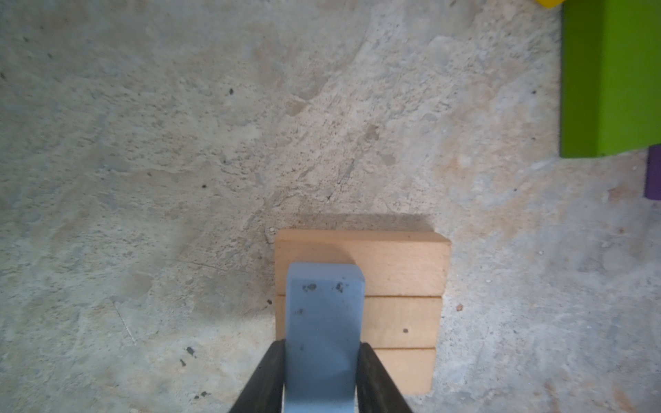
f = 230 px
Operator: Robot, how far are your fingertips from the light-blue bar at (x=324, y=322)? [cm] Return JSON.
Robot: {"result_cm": 1.7}
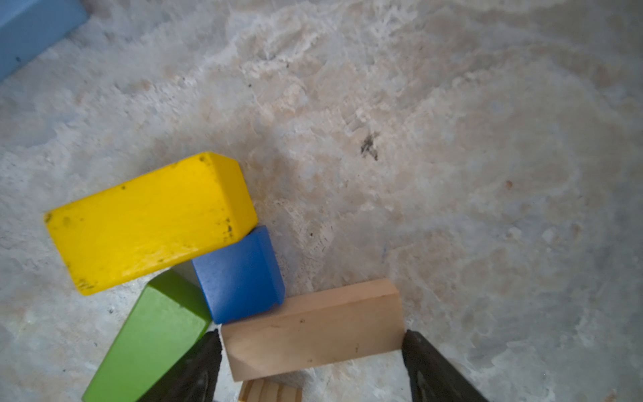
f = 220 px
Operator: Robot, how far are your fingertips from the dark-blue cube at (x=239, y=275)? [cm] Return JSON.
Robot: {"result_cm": 4.0}
